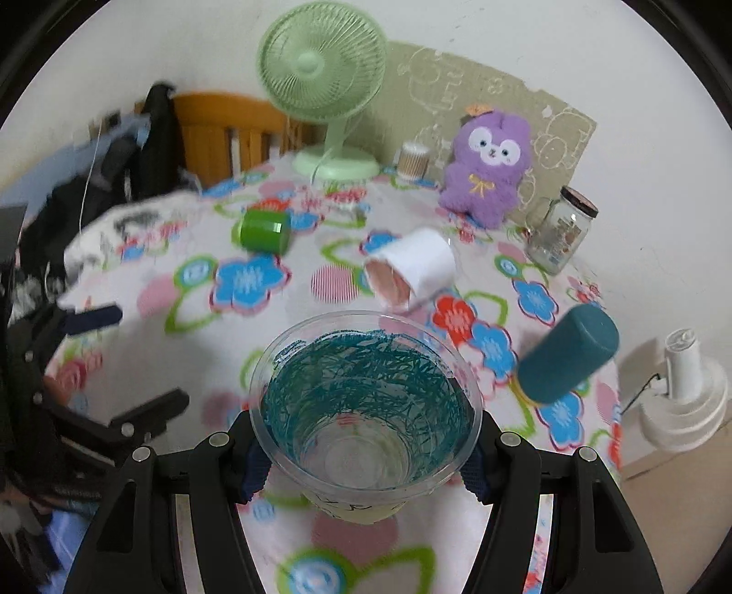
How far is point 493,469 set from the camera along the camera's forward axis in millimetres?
67

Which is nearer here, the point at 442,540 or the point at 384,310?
the point at 442,540

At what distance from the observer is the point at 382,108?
476 mm

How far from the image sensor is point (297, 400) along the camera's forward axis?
0.379ft

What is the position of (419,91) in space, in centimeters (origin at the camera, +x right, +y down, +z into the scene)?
(10.8, -43.3, 41.8)

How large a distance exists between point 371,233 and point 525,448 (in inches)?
13.40

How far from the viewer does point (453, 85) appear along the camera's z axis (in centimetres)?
38.3

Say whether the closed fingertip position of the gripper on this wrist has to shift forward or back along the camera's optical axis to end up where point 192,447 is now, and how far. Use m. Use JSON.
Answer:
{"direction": "forward", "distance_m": 0.038}

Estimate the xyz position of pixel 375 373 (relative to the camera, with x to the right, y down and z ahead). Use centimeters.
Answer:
(0.5, 2.7, 12.5)

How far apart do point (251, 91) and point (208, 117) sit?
0.18 m

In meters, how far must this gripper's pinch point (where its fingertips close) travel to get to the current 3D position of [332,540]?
0.12

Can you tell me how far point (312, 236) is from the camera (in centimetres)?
34.7

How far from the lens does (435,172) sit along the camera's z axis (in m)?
0.53

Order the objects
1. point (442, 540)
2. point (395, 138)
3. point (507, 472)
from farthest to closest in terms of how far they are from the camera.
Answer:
1. point (395, 138)
2. point (442, 540)
3. point (507, 472)

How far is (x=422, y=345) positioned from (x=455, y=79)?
0.54 metres

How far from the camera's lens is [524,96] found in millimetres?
334

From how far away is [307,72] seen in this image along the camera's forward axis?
0.946ft

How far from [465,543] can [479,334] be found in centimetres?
21.0

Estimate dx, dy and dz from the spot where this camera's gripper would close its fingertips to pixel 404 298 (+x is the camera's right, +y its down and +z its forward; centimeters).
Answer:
(3.8, -5.0, 14.2)

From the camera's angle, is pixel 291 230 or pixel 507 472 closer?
pixel 507 472

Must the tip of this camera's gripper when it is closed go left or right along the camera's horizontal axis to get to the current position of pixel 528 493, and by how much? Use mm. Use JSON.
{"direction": "right", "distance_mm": 40}

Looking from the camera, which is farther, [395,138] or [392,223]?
[395,138]

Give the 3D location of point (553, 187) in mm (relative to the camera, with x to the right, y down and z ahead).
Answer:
(370, -245, 420)

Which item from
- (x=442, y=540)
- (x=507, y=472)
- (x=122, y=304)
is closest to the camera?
(x=507, y=472)

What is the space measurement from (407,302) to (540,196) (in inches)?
16.50

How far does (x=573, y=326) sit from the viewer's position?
0.18m

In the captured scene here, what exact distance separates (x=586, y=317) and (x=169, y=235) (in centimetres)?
48.1
